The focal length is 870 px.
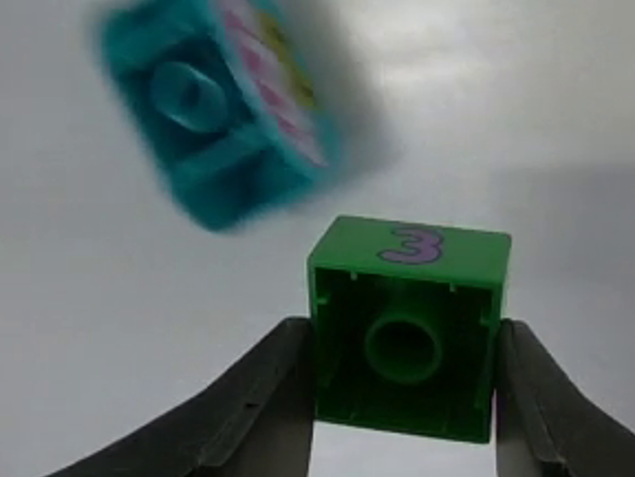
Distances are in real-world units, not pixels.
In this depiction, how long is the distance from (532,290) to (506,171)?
3.2cm

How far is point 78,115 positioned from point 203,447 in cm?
18.1

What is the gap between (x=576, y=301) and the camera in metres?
0.218

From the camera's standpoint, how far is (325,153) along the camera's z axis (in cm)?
21.1

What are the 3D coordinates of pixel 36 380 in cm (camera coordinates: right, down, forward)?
(-8.6, 4.4, 28.1)

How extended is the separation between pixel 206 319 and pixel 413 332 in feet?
0.387

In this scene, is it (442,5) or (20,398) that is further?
(20,398)

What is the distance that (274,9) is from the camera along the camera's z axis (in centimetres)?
22.5

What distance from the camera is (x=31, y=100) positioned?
0.259 m

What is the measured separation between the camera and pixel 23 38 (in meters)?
0.255

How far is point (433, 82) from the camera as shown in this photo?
0.715 feet

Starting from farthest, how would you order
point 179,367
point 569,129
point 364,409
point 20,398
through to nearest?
point 20,398 → point 179,367 → point 569,129 → point 364,409

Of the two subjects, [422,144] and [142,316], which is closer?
[422,144]

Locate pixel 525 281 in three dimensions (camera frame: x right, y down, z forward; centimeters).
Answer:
(5.4, 1.1, 22.1)

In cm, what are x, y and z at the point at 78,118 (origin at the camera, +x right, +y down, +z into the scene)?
(-6.6, -3.4, 25.5)

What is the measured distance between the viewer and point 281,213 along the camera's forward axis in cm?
24.0

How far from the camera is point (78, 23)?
0.248m

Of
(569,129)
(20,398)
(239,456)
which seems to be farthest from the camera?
(20,398)

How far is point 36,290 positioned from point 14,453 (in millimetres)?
57

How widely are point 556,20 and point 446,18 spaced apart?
2.7 cm

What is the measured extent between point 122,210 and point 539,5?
0.426 ft

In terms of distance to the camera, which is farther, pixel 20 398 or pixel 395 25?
pixel 20 398

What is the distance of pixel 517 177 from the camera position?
0.216m
